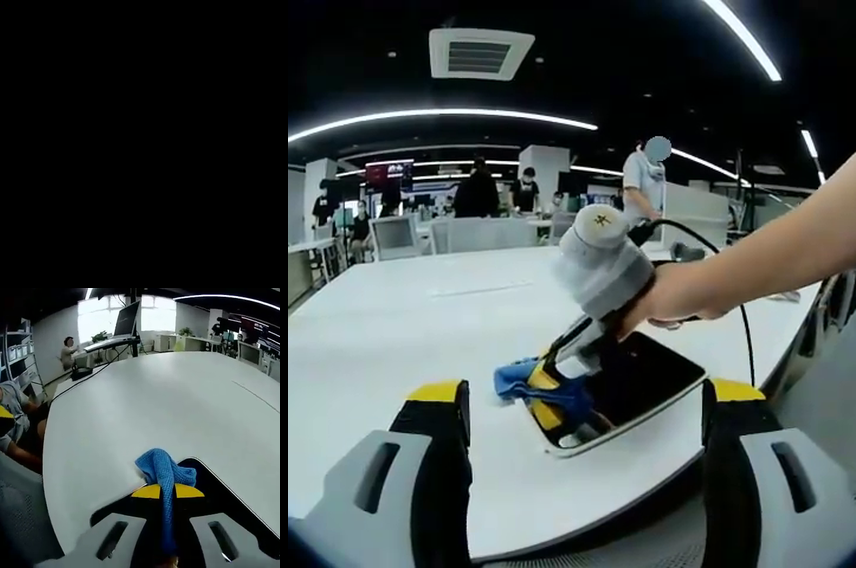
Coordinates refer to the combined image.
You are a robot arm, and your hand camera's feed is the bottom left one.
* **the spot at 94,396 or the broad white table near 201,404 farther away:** The spot at 94,396
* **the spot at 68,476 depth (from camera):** 15 centimeters
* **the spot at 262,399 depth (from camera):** 23 centimeters
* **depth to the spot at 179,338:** 293 centimeters
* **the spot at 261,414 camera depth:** 19 centimeters
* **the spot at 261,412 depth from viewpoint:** 19 centimeters
